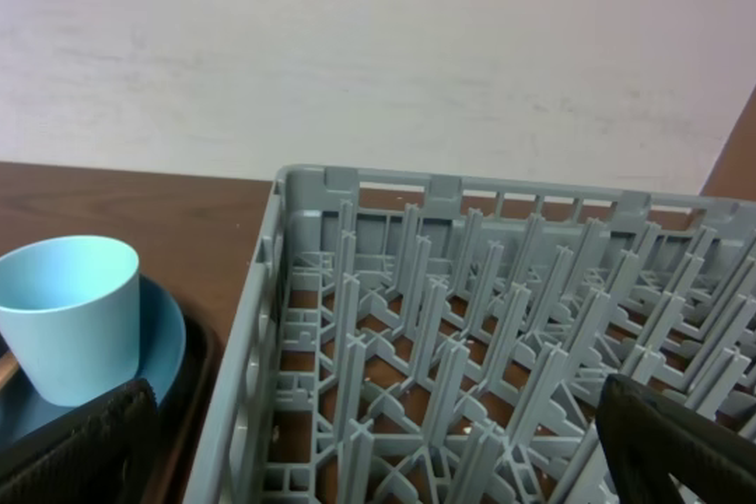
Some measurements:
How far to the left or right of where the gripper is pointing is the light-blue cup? 19.2 cm left
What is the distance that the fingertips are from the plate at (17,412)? approximately 27.2 cm
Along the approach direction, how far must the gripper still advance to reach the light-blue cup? approximately 16.9 cm
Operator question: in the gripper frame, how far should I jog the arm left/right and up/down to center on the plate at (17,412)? 20.6 cm left / 12.5 cm down
